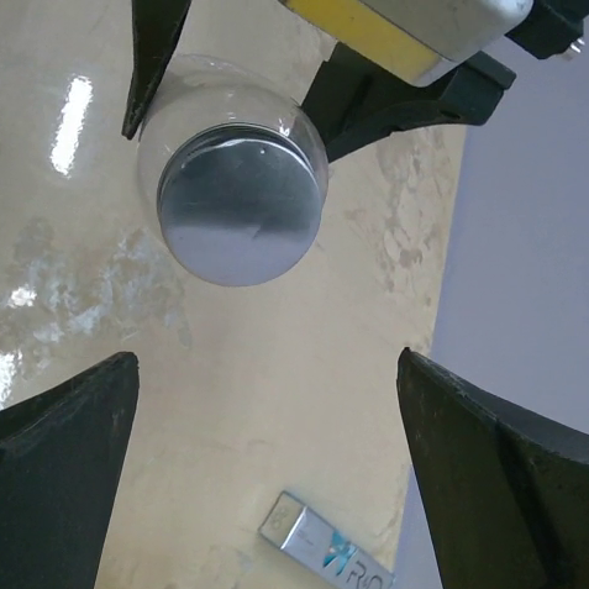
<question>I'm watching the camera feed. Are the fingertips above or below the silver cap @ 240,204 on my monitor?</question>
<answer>below</answer>
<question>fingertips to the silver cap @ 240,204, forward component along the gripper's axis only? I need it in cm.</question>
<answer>approximately 4 centimeters</answer>
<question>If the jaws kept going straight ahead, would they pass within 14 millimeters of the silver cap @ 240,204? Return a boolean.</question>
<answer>false</answer>
